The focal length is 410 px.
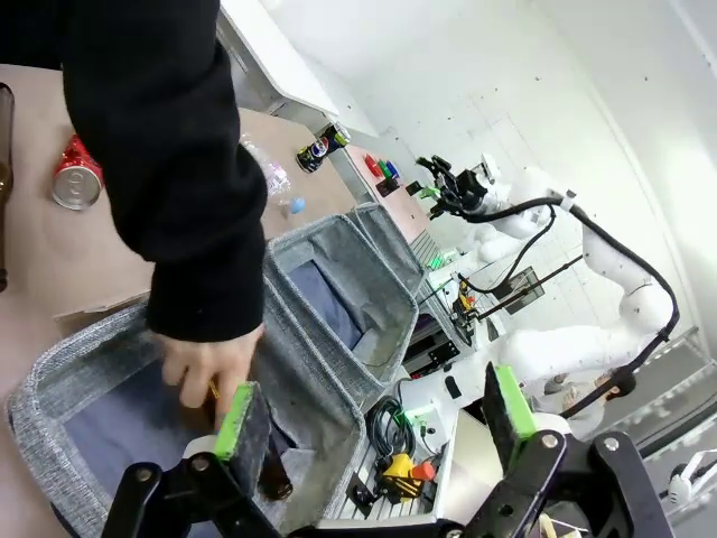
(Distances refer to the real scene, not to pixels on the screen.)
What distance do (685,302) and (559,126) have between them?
2055 mm

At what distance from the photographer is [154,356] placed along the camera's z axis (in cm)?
32.9

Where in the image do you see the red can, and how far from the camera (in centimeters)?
(76, 179), 29.7 centimeters

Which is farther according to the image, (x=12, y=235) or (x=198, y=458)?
(x=12, y=235)

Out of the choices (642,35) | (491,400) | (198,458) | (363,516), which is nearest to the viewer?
(198,458)

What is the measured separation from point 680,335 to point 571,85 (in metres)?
2.574

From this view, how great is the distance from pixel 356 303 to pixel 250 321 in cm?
45.0

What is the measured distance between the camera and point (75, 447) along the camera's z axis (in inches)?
8.62

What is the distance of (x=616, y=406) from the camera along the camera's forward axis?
3090mm

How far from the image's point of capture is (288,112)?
1.442m

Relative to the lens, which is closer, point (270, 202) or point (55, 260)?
point (55, 260)

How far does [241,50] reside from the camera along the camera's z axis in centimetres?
120.7

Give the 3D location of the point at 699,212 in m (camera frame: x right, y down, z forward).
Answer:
(2.878, -0.533, 2.541)

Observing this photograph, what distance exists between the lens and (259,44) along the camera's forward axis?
3.962 ft

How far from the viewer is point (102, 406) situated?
260 millimetres

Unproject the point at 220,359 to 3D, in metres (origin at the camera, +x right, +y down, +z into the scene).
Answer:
(-0.104, 0.062, 0.286)

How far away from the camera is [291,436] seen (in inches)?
16.60

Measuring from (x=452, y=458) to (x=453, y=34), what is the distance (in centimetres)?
338.0
